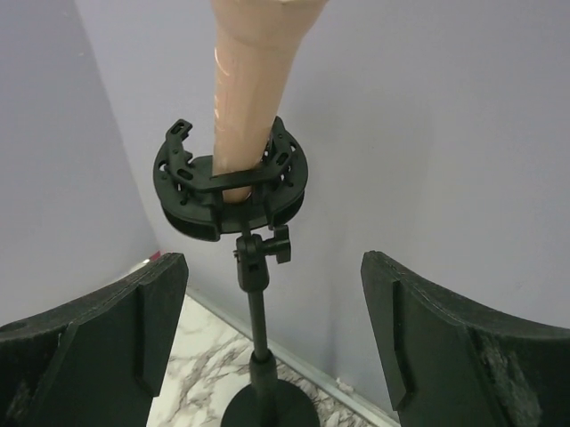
Who's farther from the camera here, the mount at pixel <191, 208> or the pole at pixel <260, 325>? Answer in JSON.
=> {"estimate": "pole"}
Measure the microphone at pixel <249, 79> to the mount at pixel <191, 208>, straight line. Measure in cm. Answer in JSON.
=> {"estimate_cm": 10.0}
Is the microphone at pixel <249, 79> or is the spot at <387, 119> the farther one from the camera? Answer in JSON.
=> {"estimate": "spot at <387, 119>"}
What margin of depth does the spot at <235, 338> have over the spot at <292, 46> in cm? Answer in JSON.
=> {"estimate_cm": 34.4}
Determine whether the spot at <356, 134> or the spot at <483, 112> is closer to the camera. Answer in JSON.
=> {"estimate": "spot at <483, 112>"}
Seen from the camera, which is farther off, the spot at <126, 337> or the spot at <460, 76>? Answer in JSON.
=> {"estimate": "spot at <460, 76>"}
